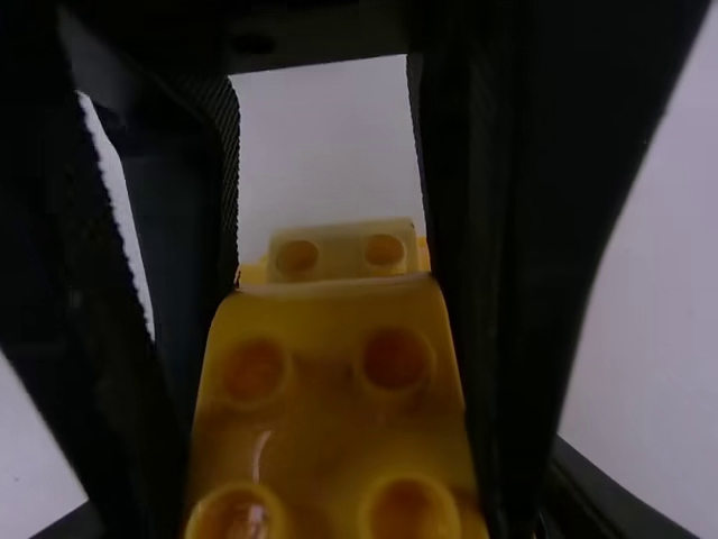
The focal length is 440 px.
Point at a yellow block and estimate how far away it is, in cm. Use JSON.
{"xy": [324, 437], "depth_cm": 5.5}
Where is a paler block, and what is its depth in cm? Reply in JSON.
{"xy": [340, 249], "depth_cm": 8.4}
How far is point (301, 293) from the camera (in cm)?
6.5
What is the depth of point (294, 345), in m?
0.060
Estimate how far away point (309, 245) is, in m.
0.085
